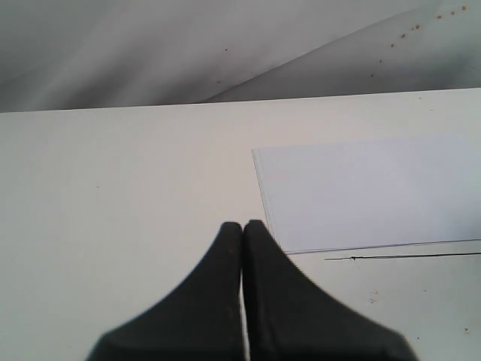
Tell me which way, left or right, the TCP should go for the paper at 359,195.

right

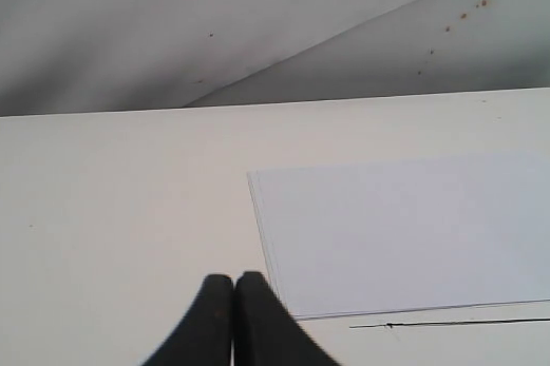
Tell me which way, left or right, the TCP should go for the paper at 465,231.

right

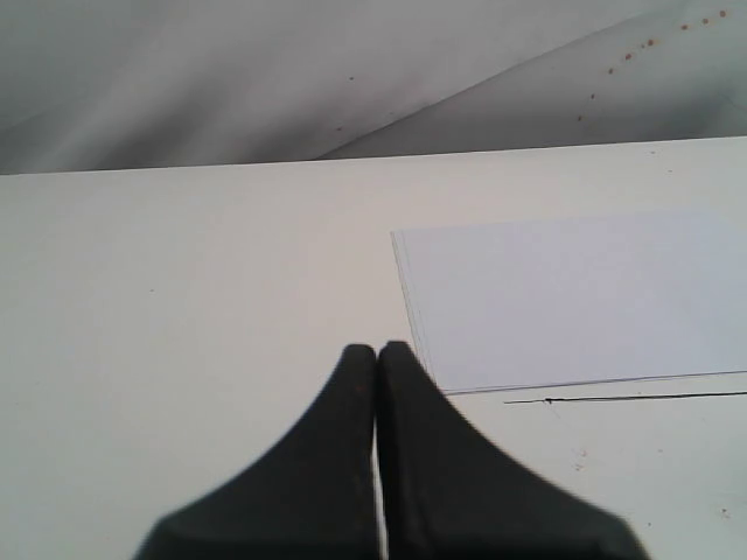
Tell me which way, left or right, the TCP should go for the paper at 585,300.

right

